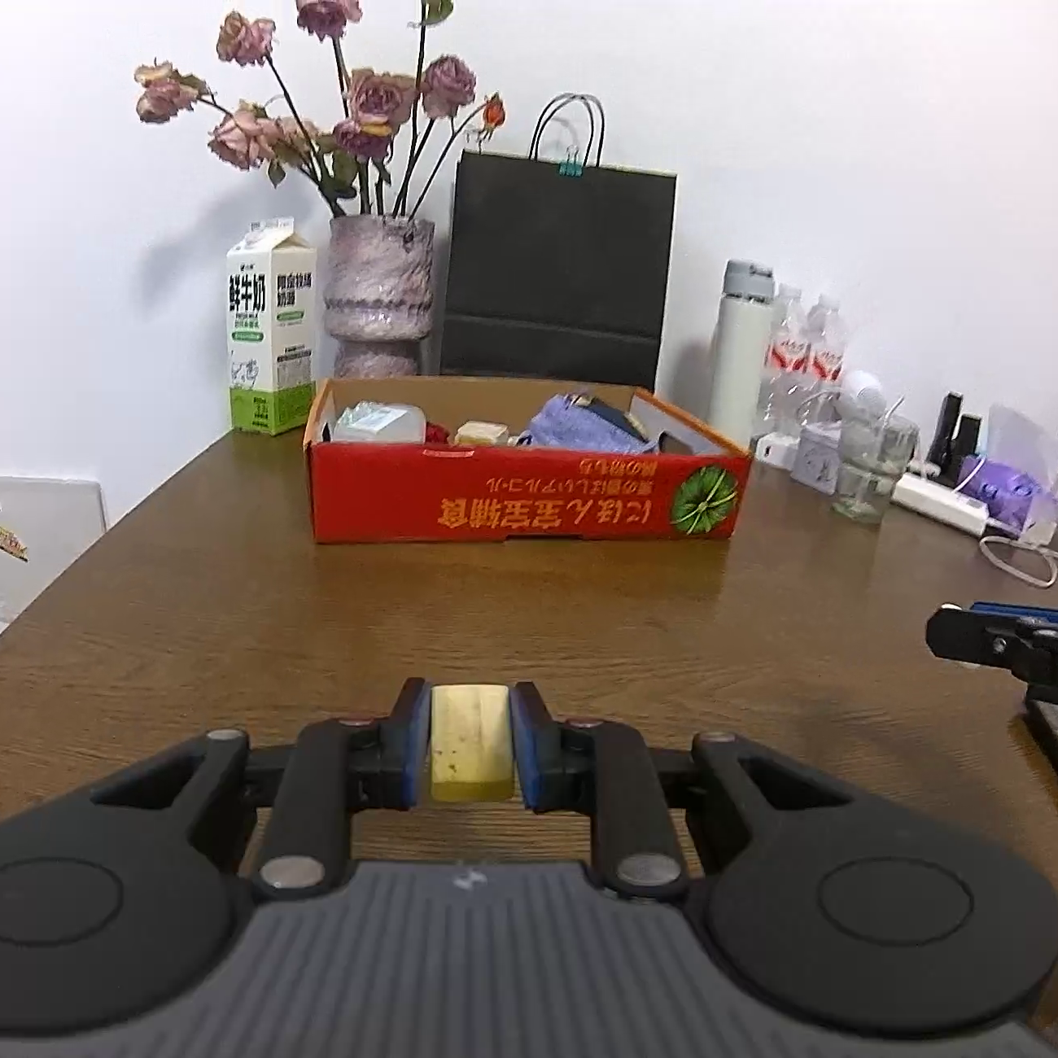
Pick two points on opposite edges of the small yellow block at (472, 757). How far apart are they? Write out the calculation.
True size ≈ 2.7 cm
Edges: (472, 684), (472, 802)
Apparent size = 802 - 684 = 118 px
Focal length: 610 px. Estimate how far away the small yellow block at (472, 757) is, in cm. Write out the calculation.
Distance = focal length * true size / apparent size = 610 * 2.7 / 118 = 14.0 cm
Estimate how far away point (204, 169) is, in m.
0.668
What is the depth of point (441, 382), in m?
0.586
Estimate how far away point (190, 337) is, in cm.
77.7
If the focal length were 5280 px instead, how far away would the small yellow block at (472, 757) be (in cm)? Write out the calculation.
Distance = focal length * true size / apparent size = 5280 * 2.7 / 118 = 120.8 cm
